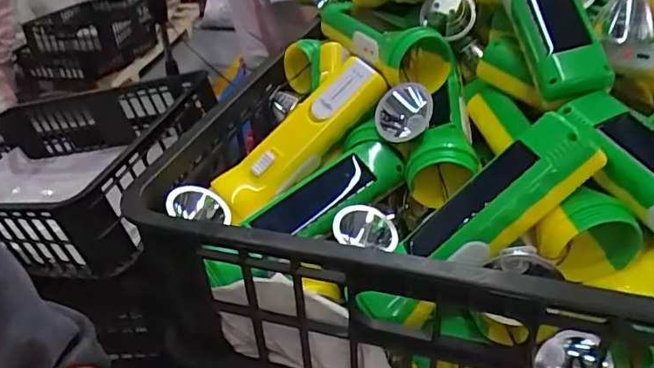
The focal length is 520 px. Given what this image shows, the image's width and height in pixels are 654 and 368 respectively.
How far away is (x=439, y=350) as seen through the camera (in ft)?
0.95

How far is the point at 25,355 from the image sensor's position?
0.801 ft

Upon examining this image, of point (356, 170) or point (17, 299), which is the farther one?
point (356, 170)

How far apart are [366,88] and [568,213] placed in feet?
0.57

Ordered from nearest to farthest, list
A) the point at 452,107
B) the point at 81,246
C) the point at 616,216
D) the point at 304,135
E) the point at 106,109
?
the point at 616,216
the point at 304,135
the point at 452,107
the point at 81,246
the point at 106,109

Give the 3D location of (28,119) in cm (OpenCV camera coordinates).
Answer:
(-64.2, -14.0, 110.0)

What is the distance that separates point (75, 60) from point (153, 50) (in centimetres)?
29.9

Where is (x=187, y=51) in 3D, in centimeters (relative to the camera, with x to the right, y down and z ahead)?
(-43.6, -41.1, 159.9)

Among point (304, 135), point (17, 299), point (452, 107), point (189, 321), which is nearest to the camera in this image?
point (17, 299)

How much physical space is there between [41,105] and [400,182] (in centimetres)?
97.1

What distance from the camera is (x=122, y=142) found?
1.04m

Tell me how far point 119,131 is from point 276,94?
65.7 centimetres

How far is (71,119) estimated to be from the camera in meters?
1.06

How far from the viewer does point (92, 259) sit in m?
0.70

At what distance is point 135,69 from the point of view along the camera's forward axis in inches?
78.57

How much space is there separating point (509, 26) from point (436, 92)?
0.241ft

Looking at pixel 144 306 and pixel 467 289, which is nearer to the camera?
pixel 467 289

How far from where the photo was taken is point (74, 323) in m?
0.30

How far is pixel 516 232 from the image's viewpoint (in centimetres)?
28.8

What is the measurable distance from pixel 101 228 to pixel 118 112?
0.39 meters

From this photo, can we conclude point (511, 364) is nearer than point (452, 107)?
Yes

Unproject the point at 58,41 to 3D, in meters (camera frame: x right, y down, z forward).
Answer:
(-1.024, -0.544, 1.956)

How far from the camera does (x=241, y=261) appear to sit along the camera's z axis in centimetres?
30.2
